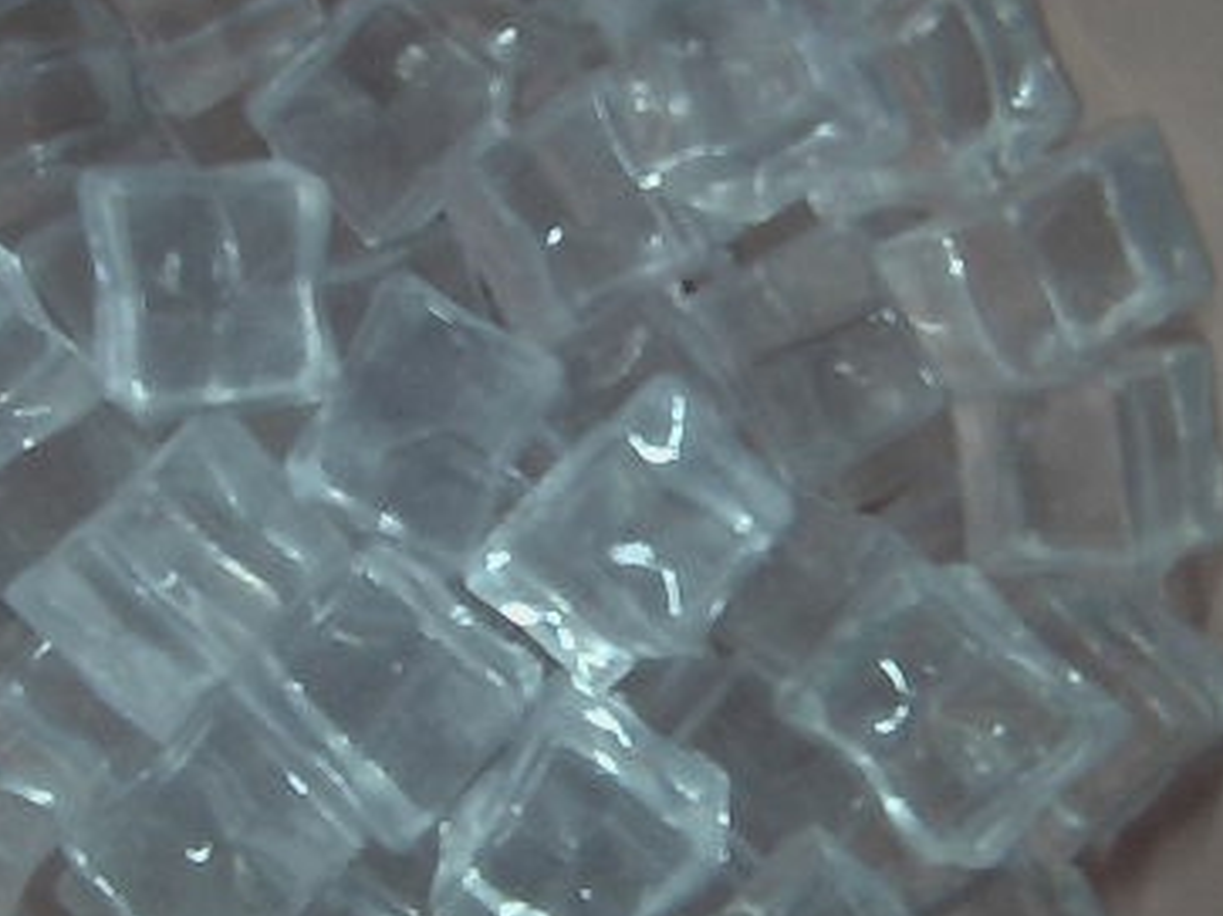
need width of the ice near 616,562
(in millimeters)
roughly 28 mm
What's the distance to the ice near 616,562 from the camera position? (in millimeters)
roughly 154 mm
